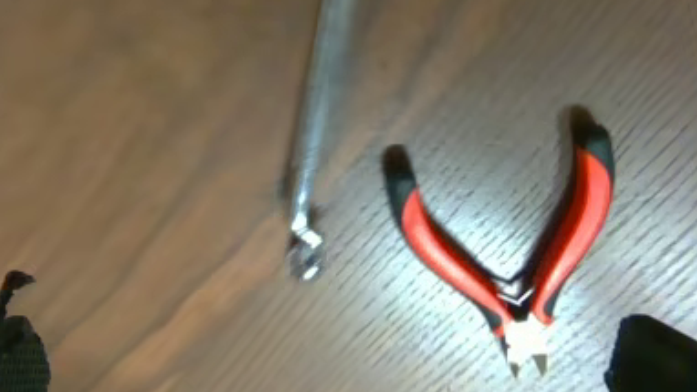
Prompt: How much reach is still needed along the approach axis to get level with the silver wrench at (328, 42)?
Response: I'd say 14.0 cm.

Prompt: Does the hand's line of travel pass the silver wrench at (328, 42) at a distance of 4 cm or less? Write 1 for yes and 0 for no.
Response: 1

